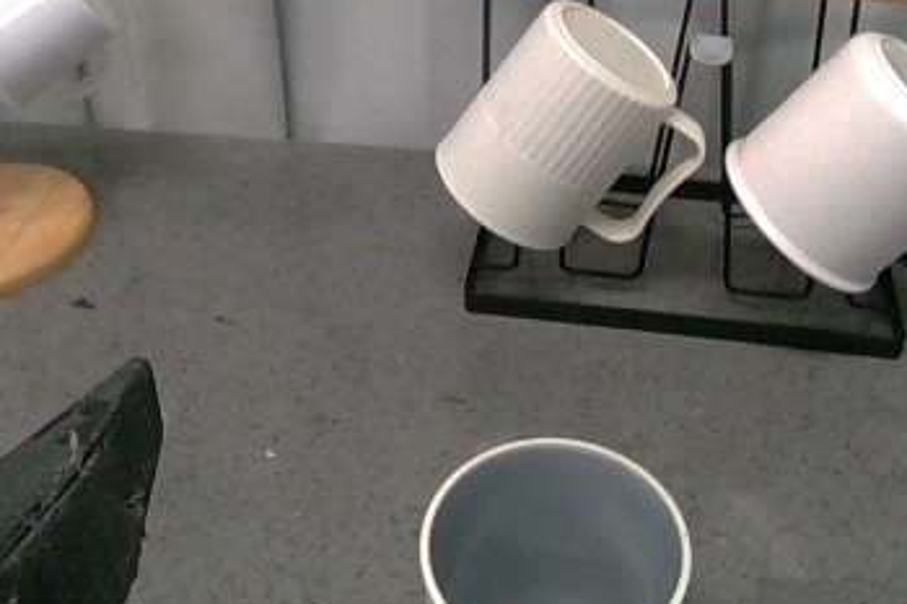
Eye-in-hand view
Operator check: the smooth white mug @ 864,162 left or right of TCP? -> I'm going with right.
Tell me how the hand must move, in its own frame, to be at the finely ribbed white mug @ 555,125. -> Shift 2.6 centimeters to the right, 15.3 centimeters down and 33.7 centimeters forward.
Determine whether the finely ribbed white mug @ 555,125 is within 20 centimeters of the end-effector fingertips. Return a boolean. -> false
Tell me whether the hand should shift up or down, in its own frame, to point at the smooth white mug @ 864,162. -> For pointing at the smooth white mug @ 864,162, the required vertical shift in the end effector's frame is down.
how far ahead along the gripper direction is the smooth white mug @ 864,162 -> It's 30.5 centimeters.
